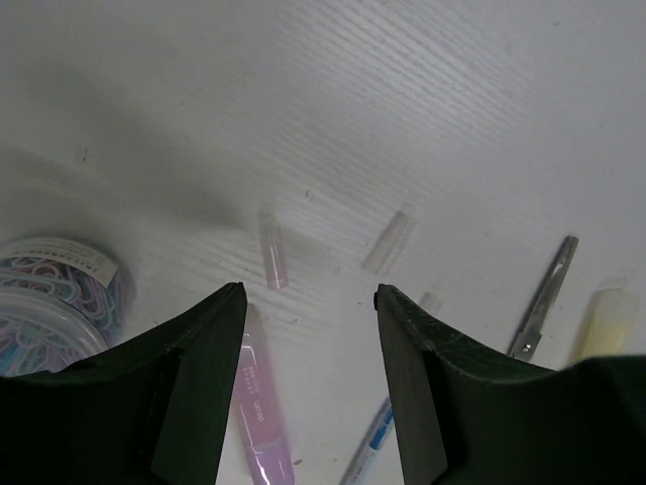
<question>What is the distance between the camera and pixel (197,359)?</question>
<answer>0.093 m</answer>
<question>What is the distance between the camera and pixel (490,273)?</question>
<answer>0.212 m</answer>
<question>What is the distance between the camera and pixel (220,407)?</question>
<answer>0.113 m</answer>
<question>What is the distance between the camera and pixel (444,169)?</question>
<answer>0.180 m</answer>
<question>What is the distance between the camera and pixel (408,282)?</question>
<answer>0.203 m</answer>
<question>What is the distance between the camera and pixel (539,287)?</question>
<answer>0.224 m</answer>
